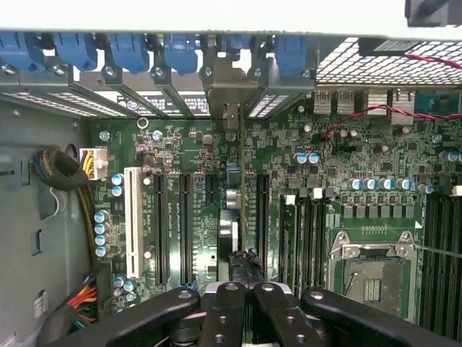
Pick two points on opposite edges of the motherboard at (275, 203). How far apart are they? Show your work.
Real size ≈ 27.4 cm
Edge pixels: (95, 197), (426, 209)
Apparent size = sqrt((426 - 95)^2 + (209 - 197)^2) = 331 px
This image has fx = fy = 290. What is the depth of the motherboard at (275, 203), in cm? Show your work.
Depth = focal length * real size / apparent size = 290 * 27.4 / 331 = 24.0 cm
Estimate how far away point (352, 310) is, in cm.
9.1
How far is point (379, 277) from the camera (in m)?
0.239
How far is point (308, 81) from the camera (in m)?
0.119
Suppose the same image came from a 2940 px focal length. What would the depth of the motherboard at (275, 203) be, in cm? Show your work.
Depth = focal length * real size / apparent size = 2940 * 27.4 / 331 = 243.4 cm
